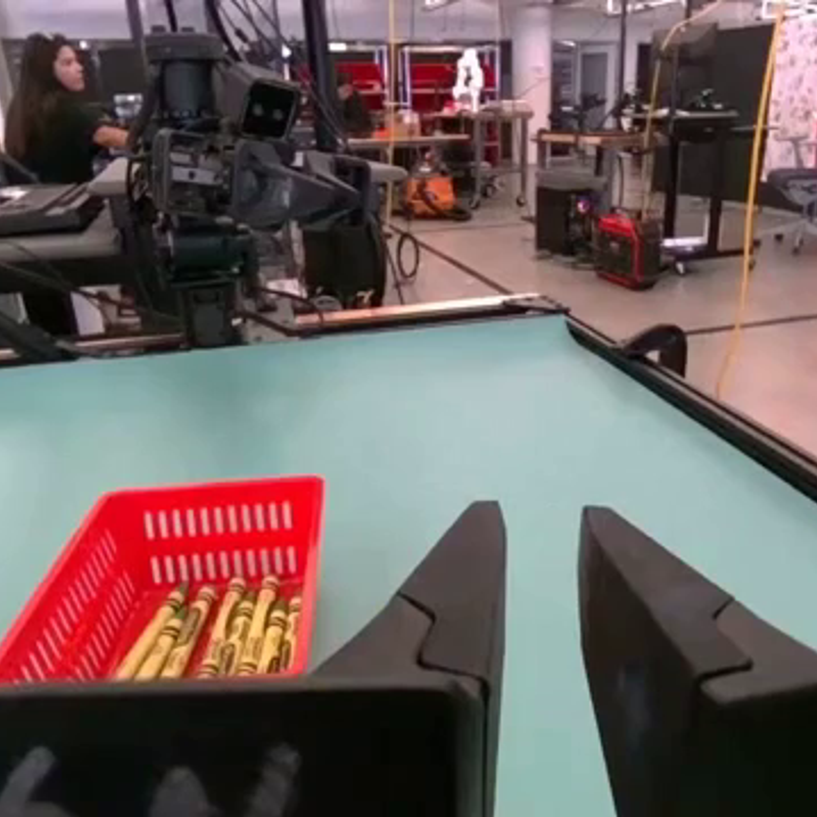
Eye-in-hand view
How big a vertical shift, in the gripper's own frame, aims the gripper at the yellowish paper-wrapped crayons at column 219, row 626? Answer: You need 16.2 centimetres down.
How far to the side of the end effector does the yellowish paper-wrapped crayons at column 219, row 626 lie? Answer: 13.0 centimetres to the left, approximately.
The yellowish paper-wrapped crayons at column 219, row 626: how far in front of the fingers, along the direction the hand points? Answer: About 19.7 centimetres.
